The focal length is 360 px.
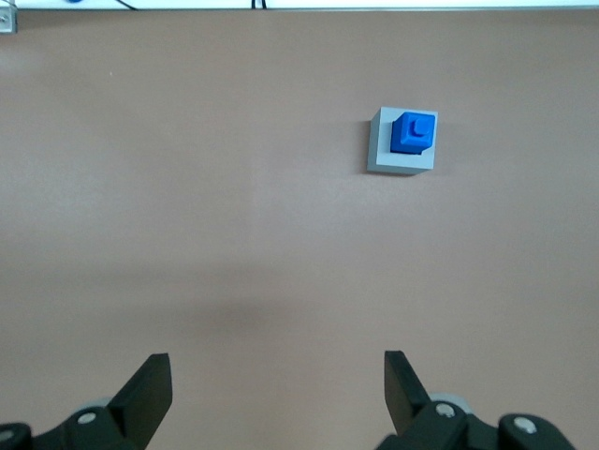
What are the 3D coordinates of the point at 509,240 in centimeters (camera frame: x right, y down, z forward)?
(36.9, 2.7, 64.2)

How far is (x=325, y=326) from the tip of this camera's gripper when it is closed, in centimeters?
50.1

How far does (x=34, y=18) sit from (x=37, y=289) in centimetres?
47.8

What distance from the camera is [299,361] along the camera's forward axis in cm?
63.7

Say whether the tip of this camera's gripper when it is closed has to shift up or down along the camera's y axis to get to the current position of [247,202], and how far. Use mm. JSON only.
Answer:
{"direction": "up", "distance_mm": 93}

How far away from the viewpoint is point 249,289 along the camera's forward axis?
2.088ft

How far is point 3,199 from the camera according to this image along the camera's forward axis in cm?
63.2

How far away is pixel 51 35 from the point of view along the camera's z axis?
0.632 meters

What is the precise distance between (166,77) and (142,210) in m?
0.239

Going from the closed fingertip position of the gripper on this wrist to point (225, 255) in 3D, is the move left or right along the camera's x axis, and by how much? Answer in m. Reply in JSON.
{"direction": "left", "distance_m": 0.129}

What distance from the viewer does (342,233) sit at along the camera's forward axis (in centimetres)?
63.9

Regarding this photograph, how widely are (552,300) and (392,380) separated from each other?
2.202ft

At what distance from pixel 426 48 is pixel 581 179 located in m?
0.366

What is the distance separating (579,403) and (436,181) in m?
0.476

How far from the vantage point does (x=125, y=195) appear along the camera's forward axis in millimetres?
635

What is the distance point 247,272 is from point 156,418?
0.515 m

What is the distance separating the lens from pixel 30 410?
0.633 metres

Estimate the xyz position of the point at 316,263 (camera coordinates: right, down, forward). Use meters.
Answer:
(0.023, 0.068, 0.638)

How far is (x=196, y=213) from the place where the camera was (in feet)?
2.088

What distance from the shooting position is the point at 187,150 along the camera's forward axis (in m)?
0.636

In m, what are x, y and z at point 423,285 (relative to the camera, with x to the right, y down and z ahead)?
(0.213, 0.106, 0.640)

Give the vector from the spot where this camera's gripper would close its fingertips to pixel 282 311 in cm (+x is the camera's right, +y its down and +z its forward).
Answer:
(-2.8, 9.9, 48.2)
